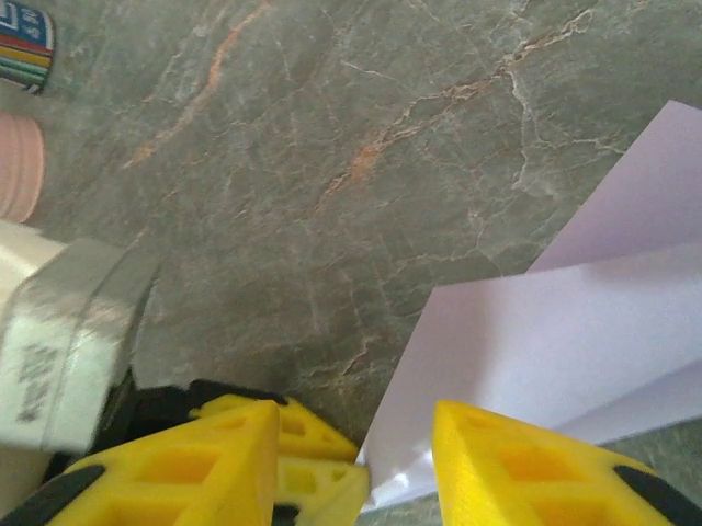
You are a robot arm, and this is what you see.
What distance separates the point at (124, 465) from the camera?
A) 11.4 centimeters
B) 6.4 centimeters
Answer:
B
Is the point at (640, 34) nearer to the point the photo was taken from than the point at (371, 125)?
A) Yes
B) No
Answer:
A
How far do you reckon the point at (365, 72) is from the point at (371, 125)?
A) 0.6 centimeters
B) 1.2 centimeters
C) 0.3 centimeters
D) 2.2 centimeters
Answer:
D
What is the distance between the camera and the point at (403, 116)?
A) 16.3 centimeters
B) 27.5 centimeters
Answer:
A
